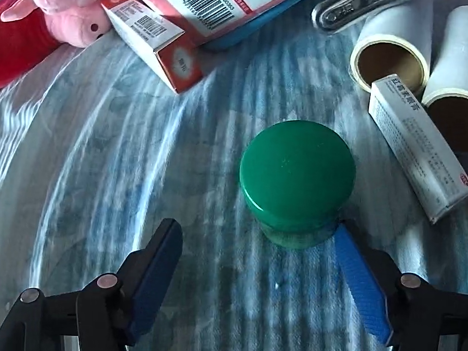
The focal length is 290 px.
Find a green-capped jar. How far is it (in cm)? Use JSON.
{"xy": [298, 171], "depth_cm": 9.3}
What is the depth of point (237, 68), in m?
0.190
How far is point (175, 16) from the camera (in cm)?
17.2
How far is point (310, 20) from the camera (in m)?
0.210
